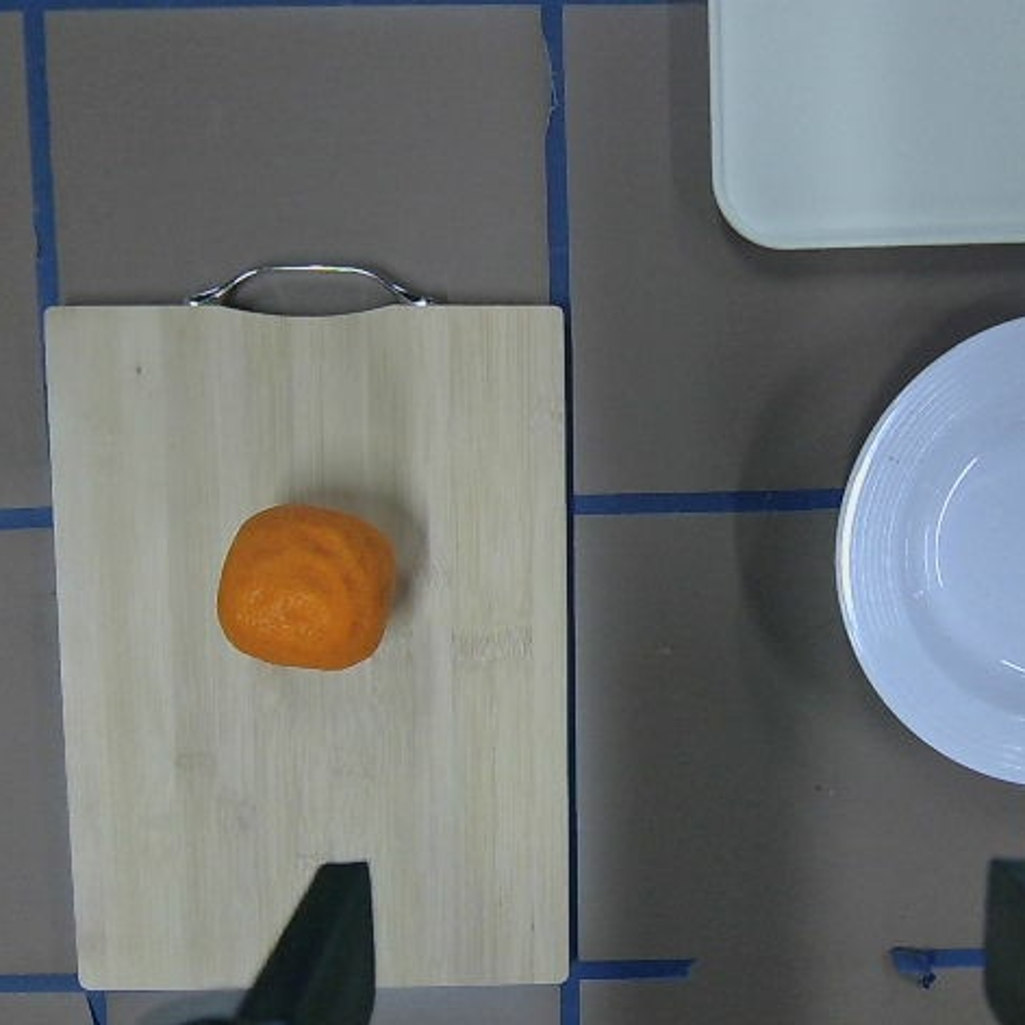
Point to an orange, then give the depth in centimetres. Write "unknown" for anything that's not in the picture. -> (307, 587), 42.6 centimetres
